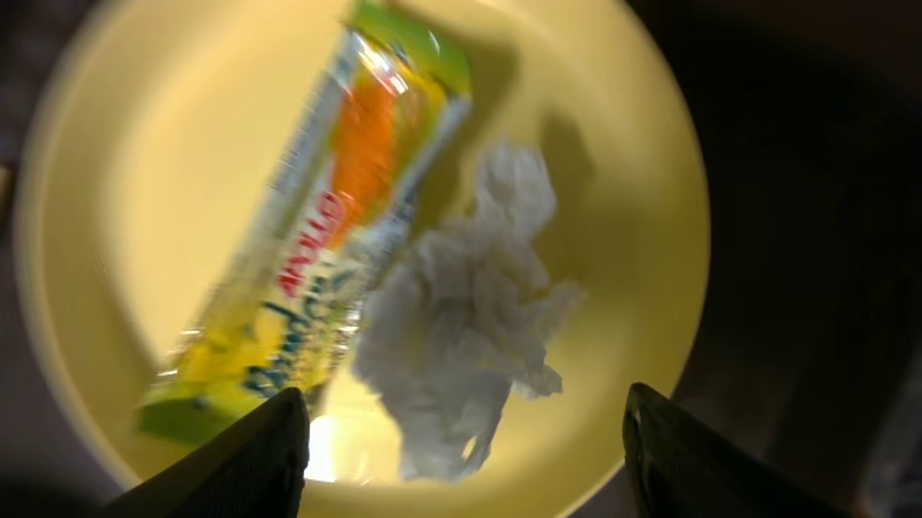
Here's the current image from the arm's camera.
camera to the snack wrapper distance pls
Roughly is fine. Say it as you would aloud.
Fourteen centimetres.
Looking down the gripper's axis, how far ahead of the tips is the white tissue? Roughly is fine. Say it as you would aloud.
Two centimetres.
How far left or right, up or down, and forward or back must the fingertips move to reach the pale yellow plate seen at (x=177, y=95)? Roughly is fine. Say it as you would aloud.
Nine centimetres left, six centimetres up and eight centimetres forward.
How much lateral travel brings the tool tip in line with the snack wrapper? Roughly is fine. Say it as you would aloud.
Six centimetres left.
